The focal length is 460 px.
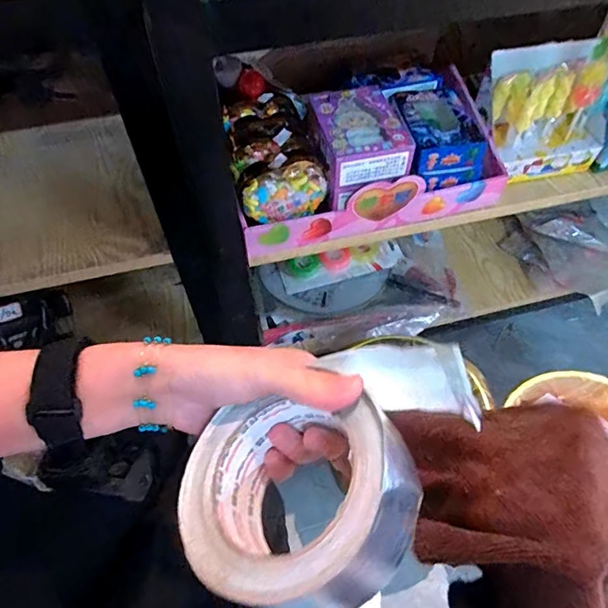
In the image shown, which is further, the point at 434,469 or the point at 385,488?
the point at 434,469

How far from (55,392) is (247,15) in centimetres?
28.1

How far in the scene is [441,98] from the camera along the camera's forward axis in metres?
0.546

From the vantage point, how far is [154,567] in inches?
14.03

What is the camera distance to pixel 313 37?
35.3 centimetres

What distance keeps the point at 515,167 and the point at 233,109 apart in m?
0.359

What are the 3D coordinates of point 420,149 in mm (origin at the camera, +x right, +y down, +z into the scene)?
(125, -166, 495)

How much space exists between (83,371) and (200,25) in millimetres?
250

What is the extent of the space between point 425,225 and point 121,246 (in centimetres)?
37.4

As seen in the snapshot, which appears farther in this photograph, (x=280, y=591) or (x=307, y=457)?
(x=307, y=457)

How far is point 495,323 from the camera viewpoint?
960 mm

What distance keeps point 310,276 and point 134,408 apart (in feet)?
1.812

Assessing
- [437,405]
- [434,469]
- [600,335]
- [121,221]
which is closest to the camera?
[437,405]

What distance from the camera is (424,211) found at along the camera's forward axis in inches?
21.69

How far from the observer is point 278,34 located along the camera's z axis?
34.5 centimetres

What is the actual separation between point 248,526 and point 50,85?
0.399 metres

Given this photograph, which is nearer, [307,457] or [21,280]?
[307,457]

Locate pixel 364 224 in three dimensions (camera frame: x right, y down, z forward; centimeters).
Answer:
(7.2, -9.3, 54.4)

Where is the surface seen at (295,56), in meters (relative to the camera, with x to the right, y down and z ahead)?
(-0.011, -0.309, 0.577)

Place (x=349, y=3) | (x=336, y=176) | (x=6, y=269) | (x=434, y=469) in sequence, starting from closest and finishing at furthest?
(x=434, y=469) → (x=349, y=3) → (x=336, y=176) → (x=6, y=269)

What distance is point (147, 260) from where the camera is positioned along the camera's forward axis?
1.801 feet

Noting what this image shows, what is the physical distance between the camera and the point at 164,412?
265mm

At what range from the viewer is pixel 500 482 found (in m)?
0.237
